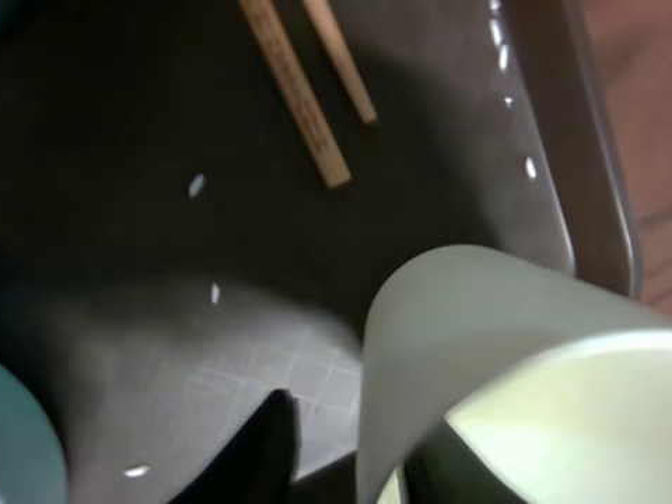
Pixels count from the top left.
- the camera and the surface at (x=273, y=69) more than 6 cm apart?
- yes
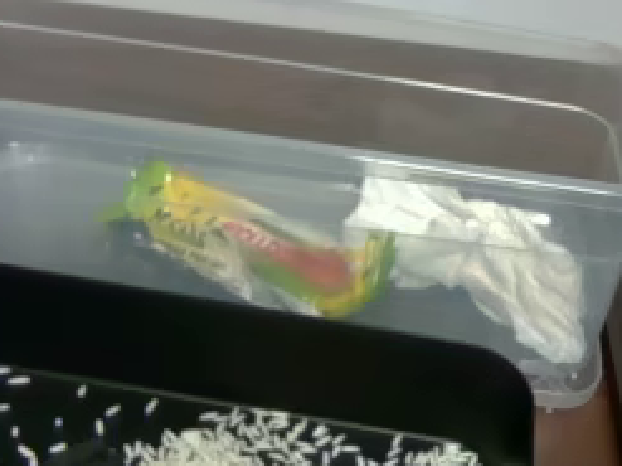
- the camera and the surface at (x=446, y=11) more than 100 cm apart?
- no
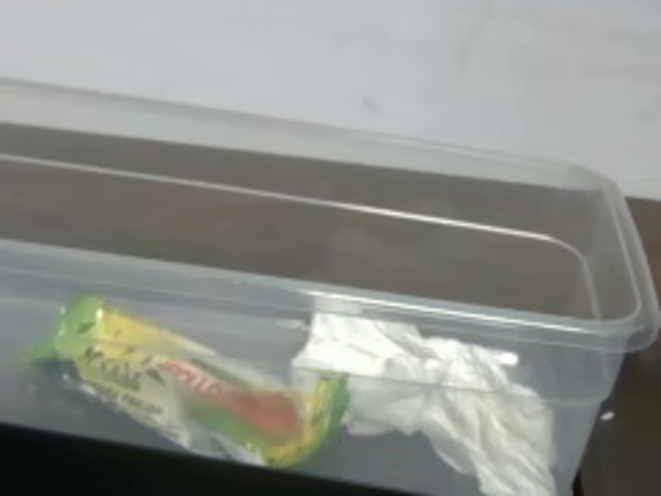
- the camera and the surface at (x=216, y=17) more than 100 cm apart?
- no
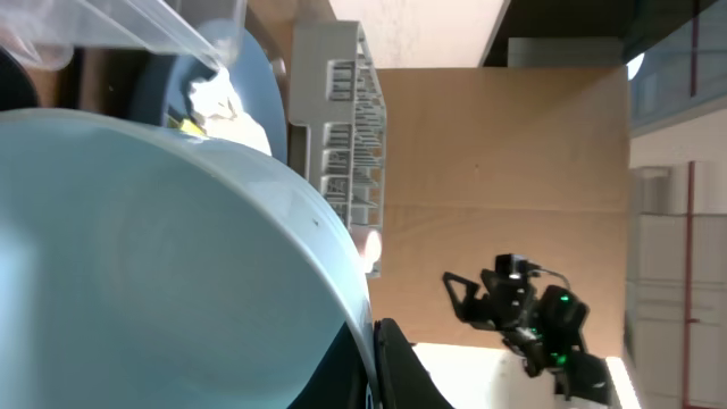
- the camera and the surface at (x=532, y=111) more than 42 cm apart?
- yes
